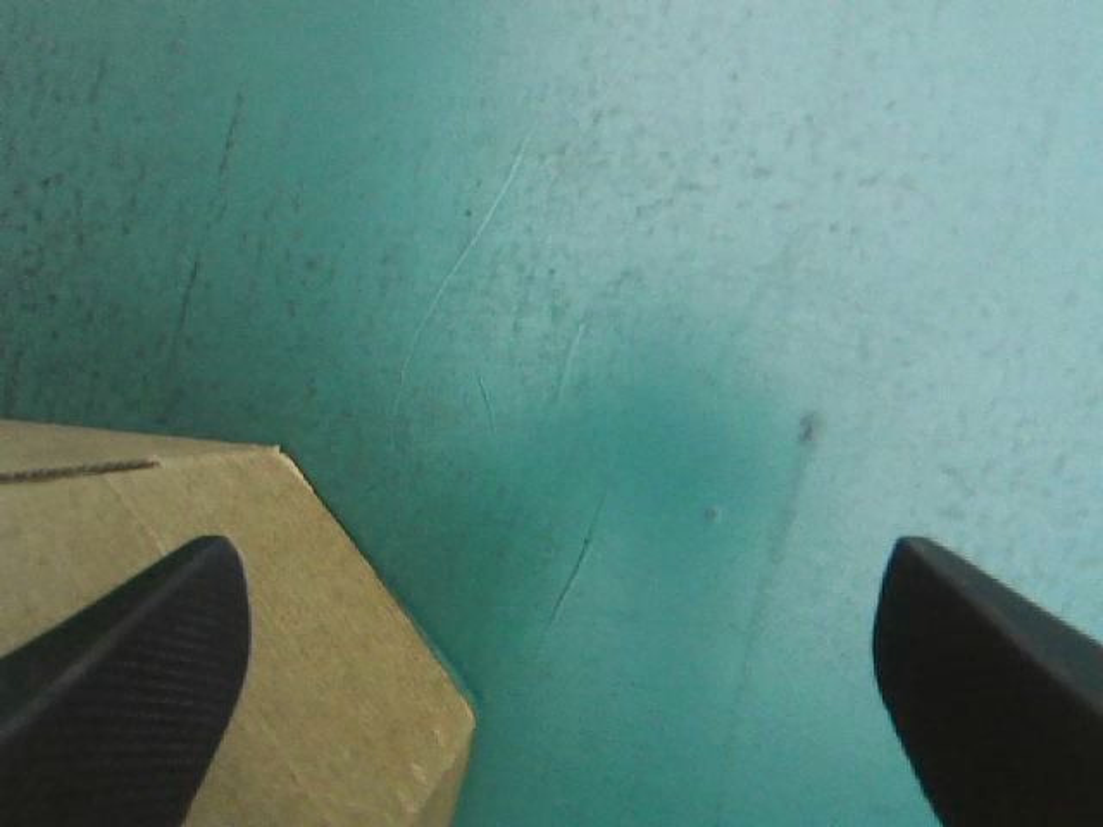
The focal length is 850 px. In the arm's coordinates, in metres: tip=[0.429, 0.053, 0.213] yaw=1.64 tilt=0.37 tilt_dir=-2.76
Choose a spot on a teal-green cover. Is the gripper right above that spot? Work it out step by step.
Teal-green cover: pixel (690, 259)
Spot straight below the gripper: (605, 478)
Offset right in the picture ≈ 0.024 m
Offset up in the picture ≈ 0.066 m
Picture right, in the arm's axes = (cos(yaw), sin(yaw)) = (cos(1.64), sin(1.64)) = (-0.069, 0.998)
Picture up, in the arm's axes = (-sin(yaw), cos(yaw)) = (-0.998, -0.069)
Move = offset right × picture right + offset up × picture up = 0.024 × (-0.069, 0.998) + 0.066 × (-0.998, -0.069) = (-0.068, 0.019) m
Goal = tip + move = (0.429, 0.053) + (-0.068, 0.019) = (0.361, 0.072) m
Distance to move = √((-0.068)² + 0.019²) = 0.071 m
Lined up (within 0.02 m)? 0.071 ≥ 0.02, so no
